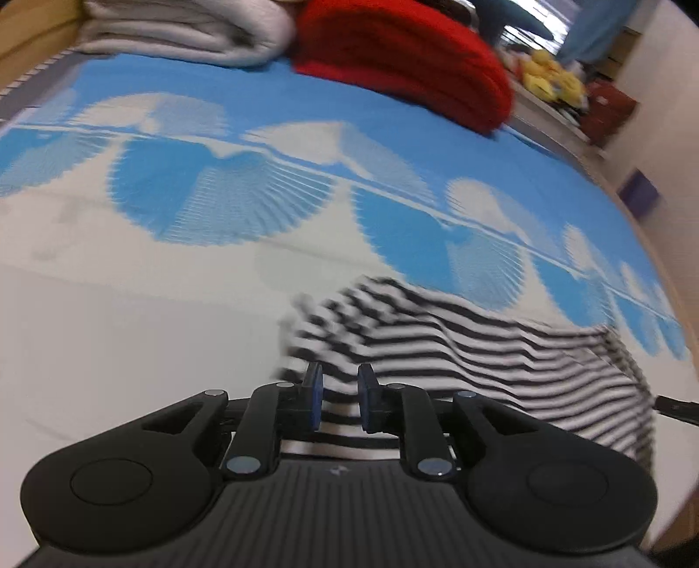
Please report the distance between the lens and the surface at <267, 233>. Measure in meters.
0.284 meters

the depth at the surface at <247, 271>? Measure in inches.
10.0 inches

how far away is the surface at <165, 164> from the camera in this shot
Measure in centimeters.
29.0 centimeters

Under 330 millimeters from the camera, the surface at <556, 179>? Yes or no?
no

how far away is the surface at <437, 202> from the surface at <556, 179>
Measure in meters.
0.632 meters

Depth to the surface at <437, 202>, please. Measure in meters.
0.422 meters

